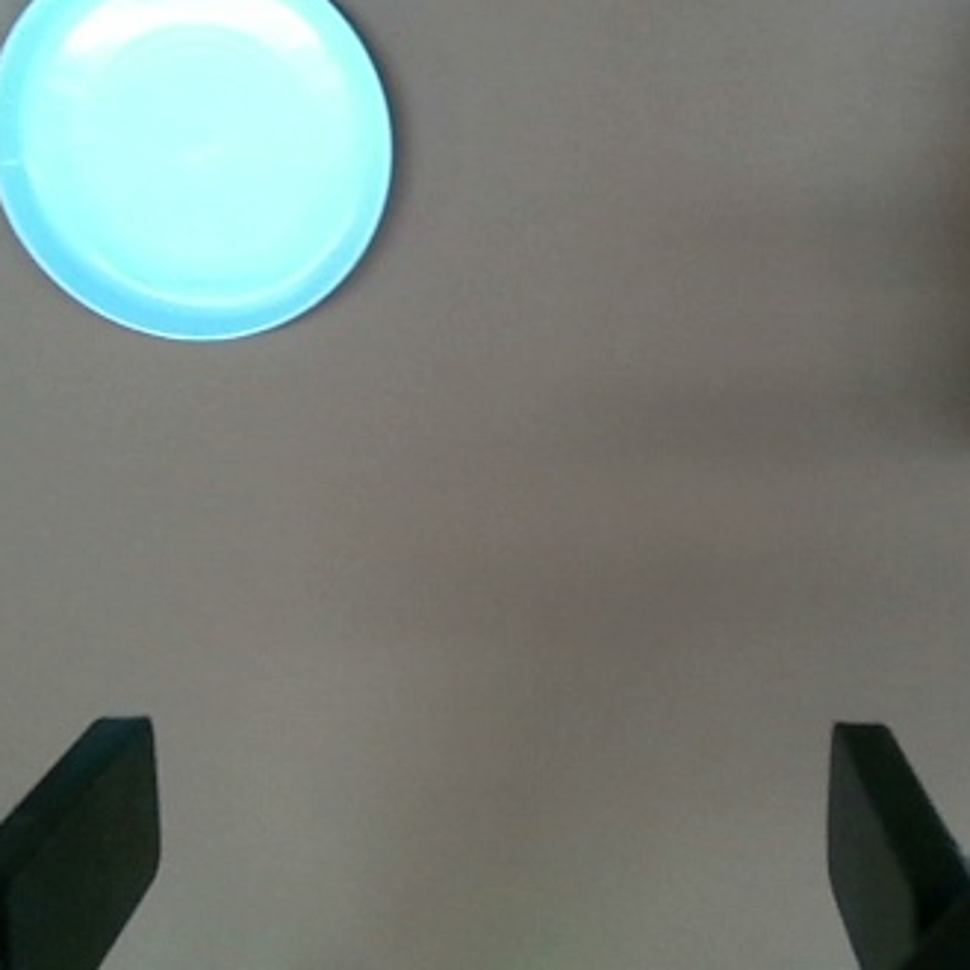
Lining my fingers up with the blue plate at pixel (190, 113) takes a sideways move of 16.7cm left.
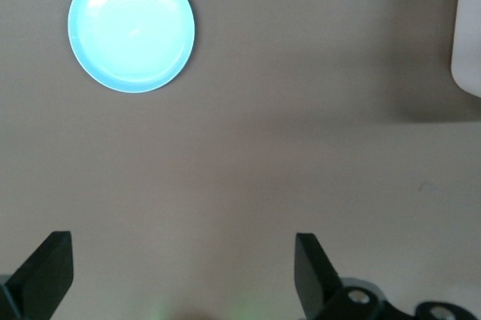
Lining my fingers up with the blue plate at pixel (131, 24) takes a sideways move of 10.2cm left.
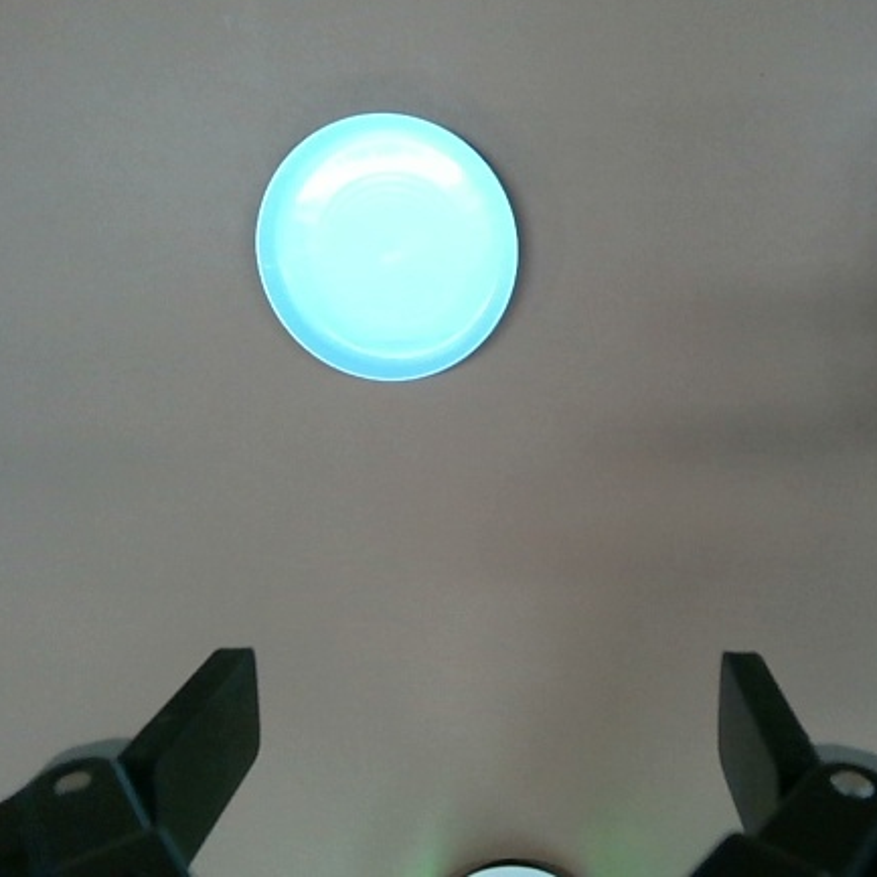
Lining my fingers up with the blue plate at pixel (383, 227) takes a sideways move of 9.9cm left.
